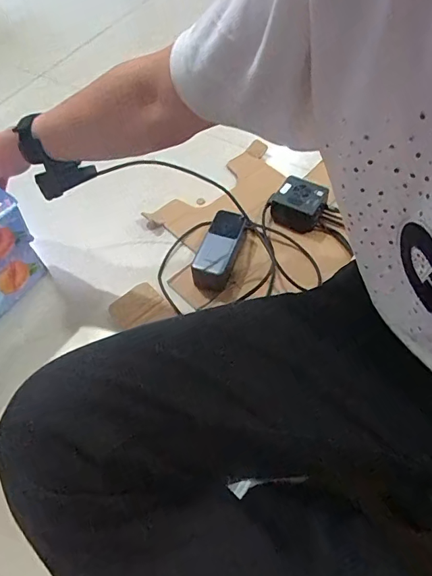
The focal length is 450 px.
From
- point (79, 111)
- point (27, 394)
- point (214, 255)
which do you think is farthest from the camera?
point (214, 255)

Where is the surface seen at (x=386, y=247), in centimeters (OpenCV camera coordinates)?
(13.9, -3.3, 36.2)

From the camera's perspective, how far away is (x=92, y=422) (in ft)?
1.08

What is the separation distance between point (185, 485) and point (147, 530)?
4.4 cm

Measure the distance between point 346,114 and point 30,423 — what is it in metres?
0.31

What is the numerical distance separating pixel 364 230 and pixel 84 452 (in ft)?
0.92

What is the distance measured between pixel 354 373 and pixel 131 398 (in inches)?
8.06

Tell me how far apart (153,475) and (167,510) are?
31 mm

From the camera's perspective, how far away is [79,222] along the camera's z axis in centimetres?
78.0

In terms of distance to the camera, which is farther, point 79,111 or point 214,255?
point 214,255

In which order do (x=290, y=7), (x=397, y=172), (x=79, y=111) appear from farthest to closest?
1. (x=79, y=111)
2. (x=397, y=172)
3. (x=290, y=7)

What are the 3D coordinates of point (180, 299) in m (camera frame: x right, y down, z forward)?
(-0.056, 0.018, 0.705)

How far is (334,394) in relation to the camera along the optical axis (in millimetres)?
405

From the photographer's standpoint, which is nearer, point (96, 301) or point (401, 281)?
point (401, 281)

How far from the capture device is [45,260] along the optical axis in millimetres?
764

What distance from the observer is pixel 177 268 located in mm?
751

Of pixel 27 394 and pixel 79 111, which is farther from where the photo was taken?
pixel 79 111

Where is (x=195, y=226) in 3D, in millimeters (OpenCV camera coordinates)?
(-37, -109, 795)

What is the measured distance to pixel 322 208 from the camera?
76.8cm

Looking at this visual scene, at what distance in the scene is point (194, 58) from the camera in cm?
35.3

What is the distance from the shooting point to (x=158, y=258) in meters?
0.78

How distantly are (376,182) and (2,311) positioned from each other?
59.7cm

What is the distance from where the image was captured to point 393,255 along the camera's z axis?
0.36m
